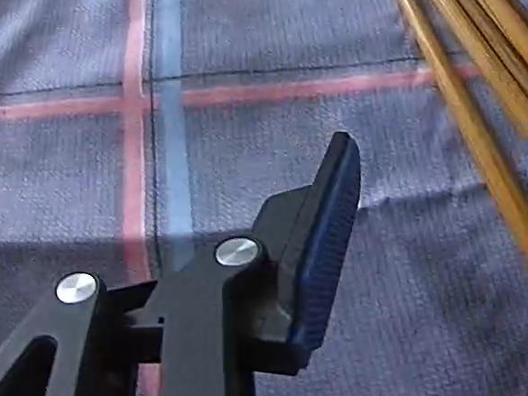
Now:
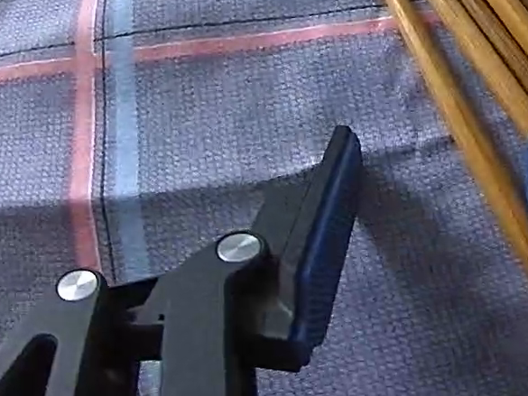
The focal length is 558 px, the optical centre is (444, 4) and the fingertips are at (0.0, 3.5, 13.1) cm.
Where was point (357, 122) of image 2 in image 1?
[398, 169]
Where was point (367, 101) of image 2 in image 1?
[408, 150]
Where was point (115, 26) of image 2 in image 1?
[163, 69]
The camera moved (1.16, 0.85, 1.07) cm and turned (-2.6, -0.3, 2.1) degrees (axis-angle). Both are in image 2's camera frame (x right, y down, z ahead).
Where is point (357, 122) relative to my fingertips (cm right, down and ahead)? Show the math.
Same point in image 1: (398, 169)
Lens distortion: small
With the camera's turn undone = (398, 169) rotated by (2.6, 0.3, -2.1) degrees = (407, 143)
Parallax in x = 407 - 357 = 50 px
Pixels from centre = 407 - 444 = -37 px
Depth = (focal length * move right - pixels from centre * move ahead) / parallax = (558 * 1.16 - (-37) * 1.07) / 50 = (647.28 - (-39.59)) / 50 = 686.87 / 50 = 13.7 cm
Right of the camera = (x - centre x) * depth / focal length = (357 - 444) * 13.7 / 558 = -2.1 cm
Down from the camera = (y - centre y) * depth / focal length = (122 - 4) * 13.7 / 558 = 2.9 cm
Offset = (right, down, depth) - fingertips = (-2.1, 2.9, 13.7) - (0.0, 3.5, 13.1) = (-2.1, -0.6, 0.6) cm
Between the fingers? maybe
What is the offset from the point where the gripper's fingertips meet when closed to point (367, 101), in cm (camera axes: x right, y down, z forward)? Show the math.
Same point in image 1: (408, 150)
Lens distortion: small
With the camera's turn undone = (408, 150) rotated by (2.6, 0.3, -2.1) degrees = (416, 124)
Parallax in x = 416 - 367 = 49 px
Pixels from centre = 416 - 444 = -28 px
Depth = (focal length * move right - pixels from centre * move ahead) / parallax = (558 * 1.16 - (-28) * 1.07) / 49 = (647.28 - (-29.96)) / 49 = 677.24 / 49 = 13.8 cm
Right of the camera = (x - centre x) * depth / focal length = (367 - 444) * 13.8 / 558 = -1.9 cm
Down from the camera = (y - centre y) * depth / focal length = (101 - 4) * 13.8 / 558 = 2.4 cm
Offset = (right, down, depth) - fingertips = (-1.9, 2.4, 13.8) - (0.0, 3.5, 13.1) = (-1.9, -1.1, 0.7) cm
Between the fingers? maybe
